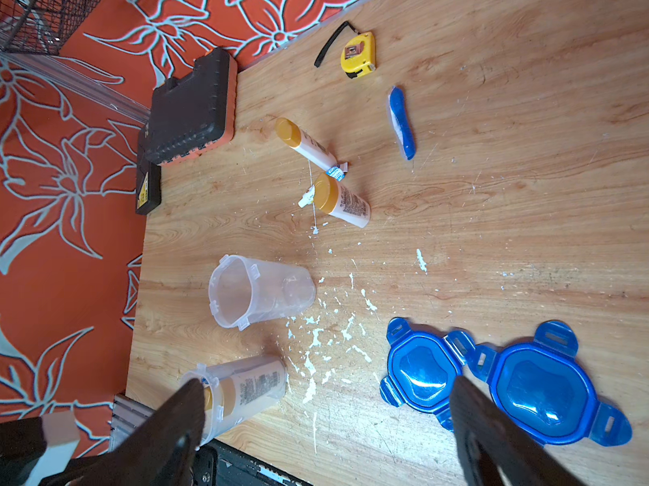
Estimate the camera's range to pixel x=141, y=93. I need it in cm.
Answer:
74.4 centimetres
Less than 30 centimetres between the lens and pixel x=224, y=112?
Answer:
no
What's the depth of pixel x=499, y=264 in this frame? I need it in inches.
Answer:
12.0 inches
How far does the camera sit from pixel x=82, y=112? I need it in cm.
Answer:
69.6 centimetres
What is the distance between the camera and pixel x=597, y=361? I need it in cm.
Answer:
25.5 centimetres
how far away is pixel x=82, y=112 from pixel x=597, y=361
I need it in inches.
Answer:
41.8 inches
